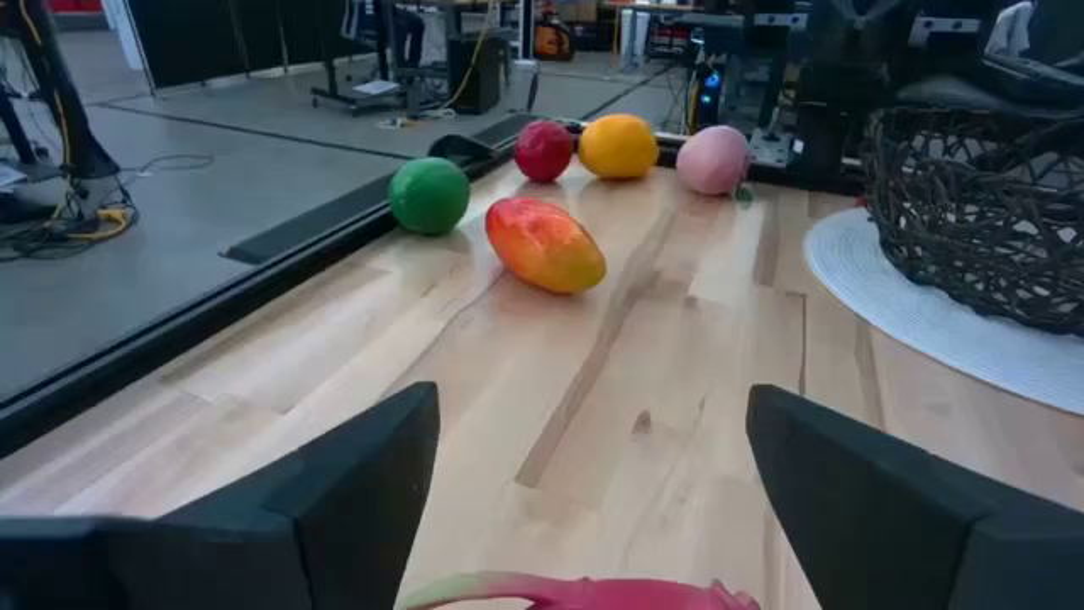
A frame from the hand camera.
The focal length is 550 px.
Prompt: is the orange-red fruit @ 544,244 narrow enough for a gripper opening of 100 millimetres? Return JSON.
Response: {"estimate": true}

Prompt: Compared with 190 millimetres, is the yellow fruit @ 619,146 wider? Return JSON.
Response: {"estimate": false}

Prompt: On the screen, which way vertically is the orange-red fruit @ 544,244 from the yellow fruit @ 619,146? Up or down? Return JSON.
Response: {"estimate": "down"}

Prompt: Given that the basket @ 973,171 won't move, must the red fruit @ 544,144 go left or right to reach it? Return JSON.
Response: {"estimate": "right"}

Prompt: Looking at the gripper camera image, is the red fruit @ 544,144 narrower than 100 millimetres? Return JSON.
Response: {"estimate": true}

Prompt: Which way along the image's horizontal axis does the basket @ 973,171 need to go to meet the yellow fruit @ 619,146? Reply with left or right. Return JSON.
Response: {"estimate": "left"}

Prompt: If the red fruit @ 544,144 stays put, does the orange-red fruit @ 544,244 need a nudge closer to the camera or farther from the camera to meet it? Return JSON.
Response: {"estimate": "farther"}

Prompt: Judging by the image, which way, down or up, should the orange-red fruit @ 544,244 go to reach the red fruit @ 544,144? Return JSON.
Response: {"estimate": "up"}

